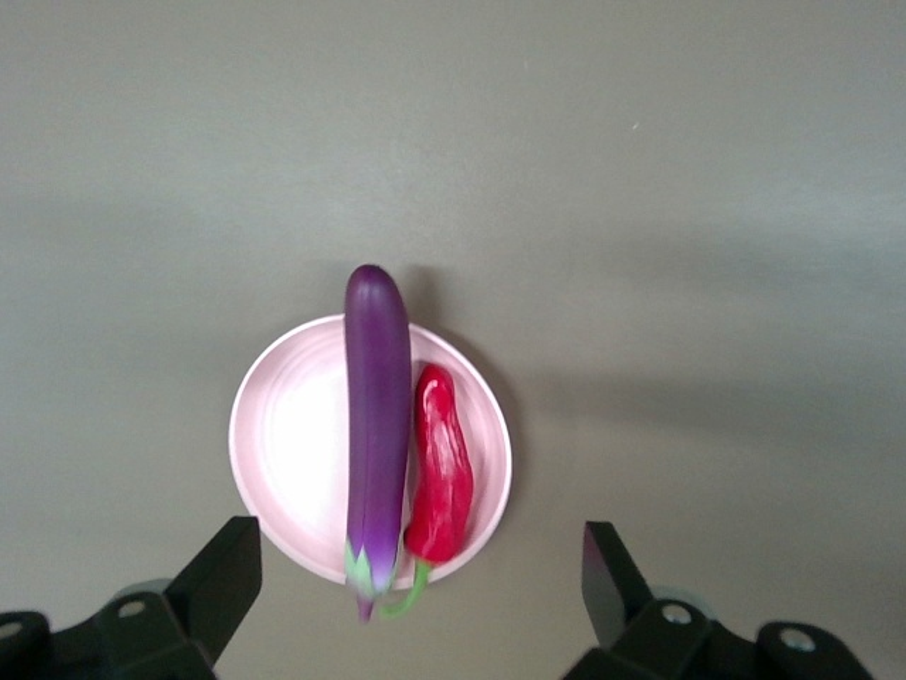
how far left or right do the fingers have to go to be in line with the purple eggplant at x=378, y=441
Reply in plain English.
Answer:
The left-right offset of the purple eggplant at x=378, y=441 with respect to the end effector is 3.8 centimetres left.
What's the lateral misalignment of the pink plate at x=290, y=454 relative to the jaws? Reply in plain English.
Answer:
Lining my fingers up with the pink plate at x=290, y=454 takes a sideways move of 11.2 centimetres left.
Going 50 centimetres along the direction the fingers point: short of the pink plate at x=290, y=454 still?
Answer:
no
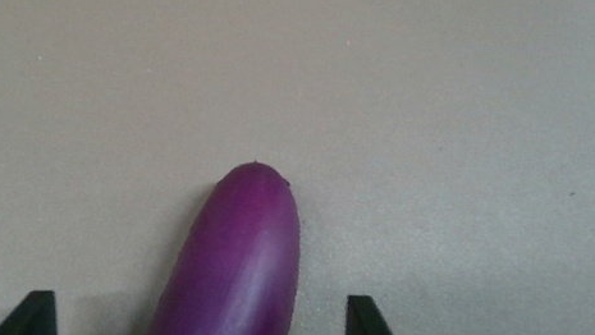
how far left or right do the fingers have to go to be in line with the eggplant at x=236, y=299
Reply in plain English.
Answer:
The left-right offset of the eggplant at x=236, y=299 with respect to the end effector is 1.1 centimetres right.
